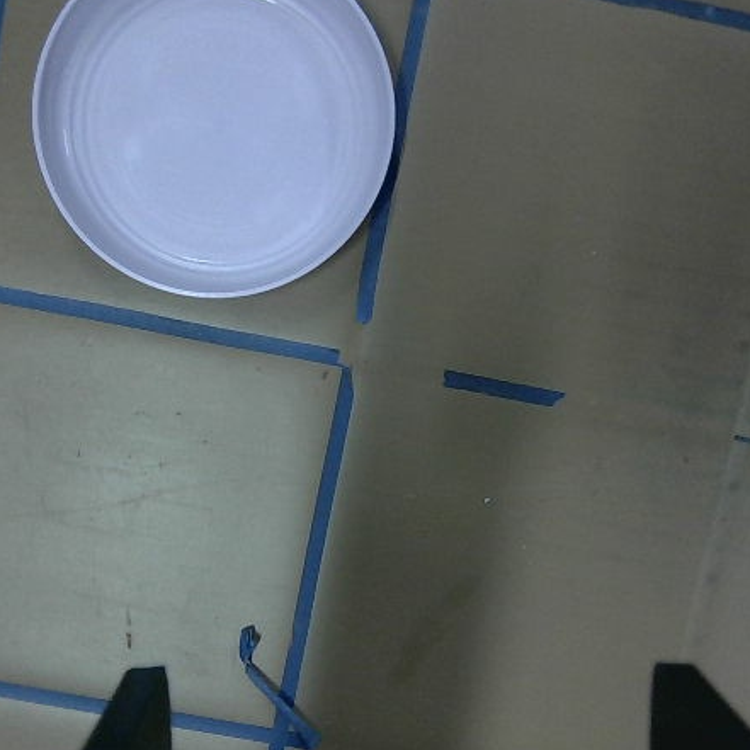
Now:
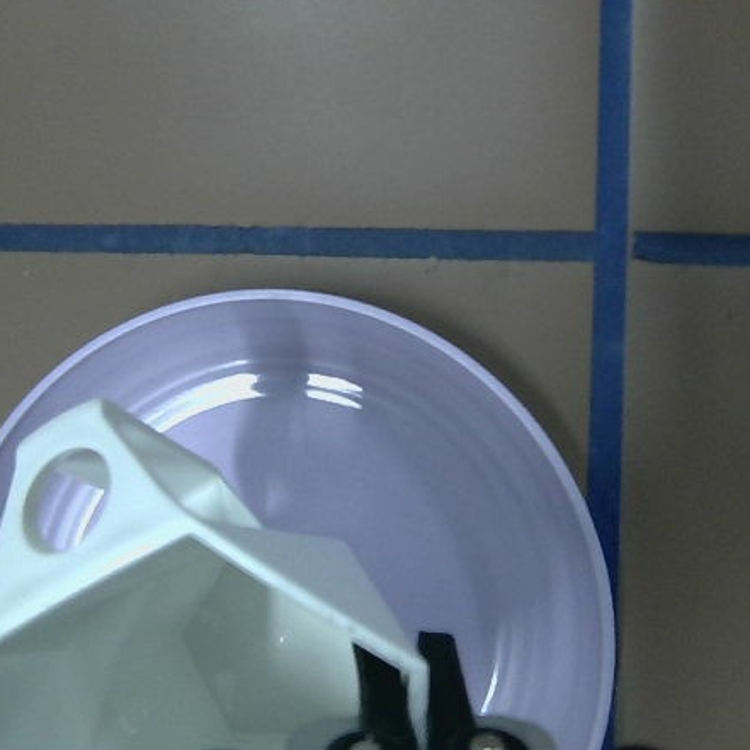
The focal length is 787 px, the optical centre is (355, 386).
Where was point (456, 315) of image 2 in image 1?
out of view
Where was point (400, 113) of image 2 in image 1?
out of view
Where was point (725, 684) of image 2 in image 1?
[450, 190]
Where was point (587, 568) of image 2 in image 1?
[390, 108]
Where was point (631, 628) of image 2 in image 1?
[409, 157]
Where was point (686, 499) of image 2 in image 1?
[447, 94]
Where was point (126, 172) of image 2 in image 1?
out of view
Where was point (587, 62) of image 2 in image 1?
out of view
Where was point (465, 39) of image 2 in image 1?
out of view
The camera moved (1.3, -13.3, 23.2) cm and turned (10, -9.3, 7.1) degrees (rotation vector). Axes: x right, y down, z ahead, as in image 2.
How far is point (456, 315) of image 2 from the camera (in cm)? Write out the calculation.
In image 1: out of view, so can't triangulate
Estimated depth ≈ 25.0 cm
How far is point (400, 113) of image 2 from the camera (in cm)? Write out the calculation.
In image 1: out of view, so can't triangulate
Estimated depth ≈ 25.7 cm
